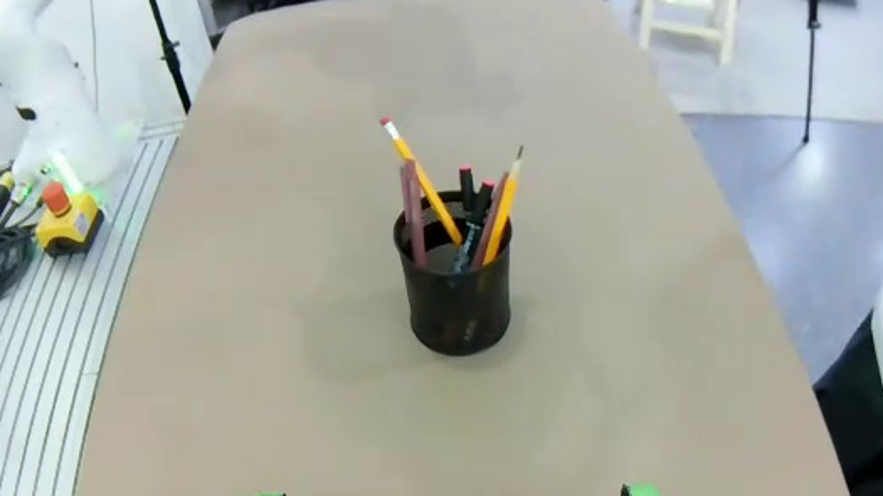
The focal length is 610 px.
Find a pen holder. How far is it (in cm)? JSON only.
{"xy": [456, 283], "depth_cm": 41.0}
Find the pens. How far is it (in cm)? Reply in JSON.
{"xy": [468, 189], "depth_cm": 42.8}
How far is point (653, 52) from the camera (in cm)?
249.6
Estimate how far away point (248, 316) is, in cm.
51.6
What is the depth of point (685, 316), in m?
0.484
